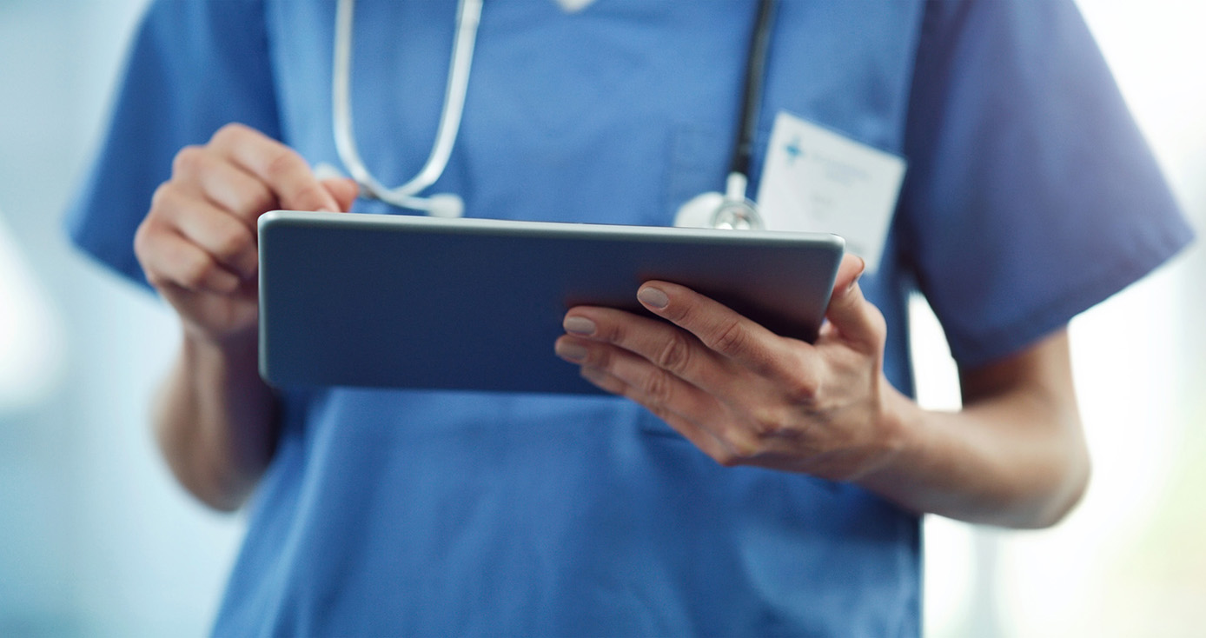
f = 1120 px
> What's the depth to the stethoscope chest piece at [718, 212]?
505 mm
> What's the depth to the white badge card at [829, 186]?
563 mm
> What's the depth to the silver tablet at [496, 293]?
426 mm
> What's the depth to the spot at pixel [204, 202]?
500 mm
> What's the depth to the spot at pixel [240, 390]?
599 mm
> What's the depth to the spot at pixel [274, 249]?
403 mm
